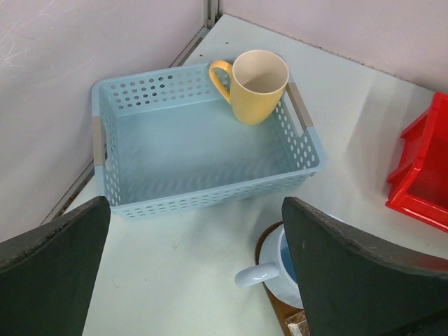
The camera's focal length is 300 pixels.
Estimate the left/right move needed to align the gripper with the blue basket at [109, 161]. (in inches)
4.8in to the left.

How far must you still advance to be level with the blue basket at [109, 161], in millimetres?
199mm.

